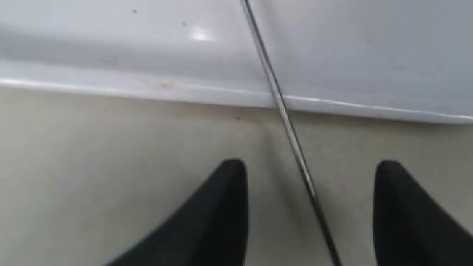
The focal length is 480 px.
**jaws left of the thin metal skewer at pixel [260, 45]? Yes or no?**
No

**So if the arm pushes the gripper 4 in forward, do the fingertips end up past the thin metal skewer at pixel [260, 45] or not? Yes or no?**
Yes

